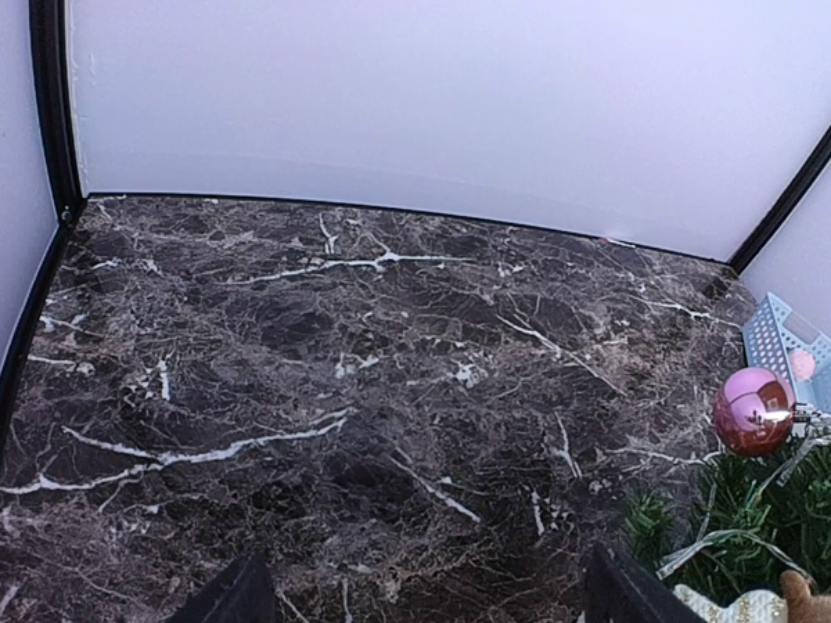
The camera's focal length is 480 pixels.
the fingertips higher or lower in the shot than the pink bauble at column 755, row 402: lower
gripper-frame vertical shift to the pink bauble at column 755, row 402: 2.5 cm down
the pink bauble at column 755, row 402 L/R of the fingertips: right
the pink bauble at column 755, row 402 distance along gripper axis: 10.0 cm
